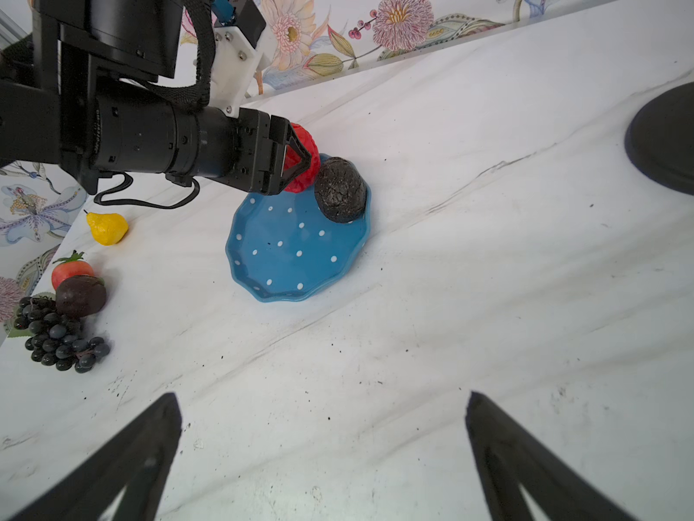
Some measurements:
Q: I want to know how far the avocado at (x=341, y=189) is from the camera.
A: Roughly 0.302 meters from the viewpoint.
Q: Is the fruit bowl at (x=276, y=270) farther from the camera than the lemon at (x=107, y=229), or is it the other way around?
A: The lemon is the more distant one.
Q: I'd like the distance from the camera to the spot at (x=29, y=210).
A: I'd say 0.548 meters.
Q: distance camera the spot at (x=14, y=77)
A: It's about 0.124 meters away.
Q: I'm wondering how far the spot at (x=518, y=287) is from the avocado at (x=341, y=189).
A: Just about 0.184 meters.
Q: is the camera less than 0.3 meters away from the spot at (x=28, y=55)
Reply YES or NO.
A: YES
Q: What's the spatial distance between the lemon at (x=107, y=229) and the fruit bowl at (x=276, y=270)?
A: They're about 0.344 meters apart.
